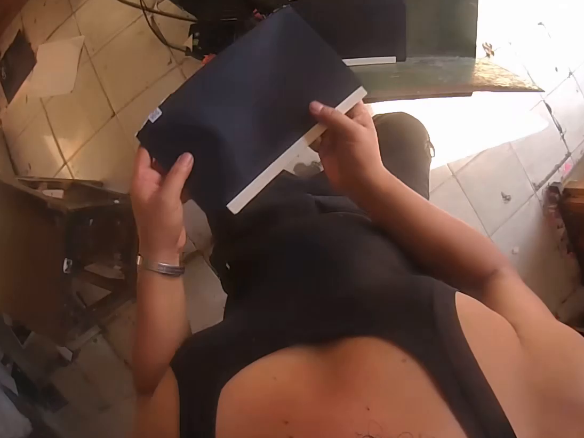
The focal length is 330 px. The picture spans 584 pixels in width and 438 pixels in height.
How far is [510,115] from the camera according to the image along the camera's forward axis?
38.80 inches

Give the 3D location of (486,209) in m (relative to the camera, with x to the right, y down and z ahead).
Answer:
(0.702, -0.022, 1.051)

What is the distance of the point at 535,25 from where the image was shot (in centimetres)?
92.0

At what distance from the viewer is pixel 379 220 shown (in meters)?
0.388

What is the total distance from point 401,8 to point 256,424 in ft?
2.319

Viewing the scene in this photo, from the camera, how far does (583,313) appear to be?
3.414 feet

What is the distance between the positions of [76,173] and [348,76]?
3.532ft

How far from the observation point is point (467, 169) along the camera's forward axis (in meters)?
1.039

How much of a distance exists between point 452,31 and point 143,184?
686 millimetres

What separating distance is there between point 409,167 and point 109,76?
101.0 centimetres

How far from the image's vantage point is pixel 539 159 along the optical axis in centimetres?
101.7

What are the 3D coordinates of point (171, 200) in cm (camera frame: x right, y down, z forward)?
(-13.5, -1.8, 35.1)

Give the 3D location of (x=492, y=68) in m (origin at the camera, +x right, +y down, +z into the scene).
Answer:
(0.426, -0.324, 0.565)

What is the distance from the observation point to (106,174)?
41.94 inches

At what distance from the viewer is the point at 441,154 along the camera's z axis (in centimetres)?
102.8

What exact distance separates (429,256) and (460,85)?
0.344 meters

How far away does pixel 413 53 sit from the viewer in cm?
60.7
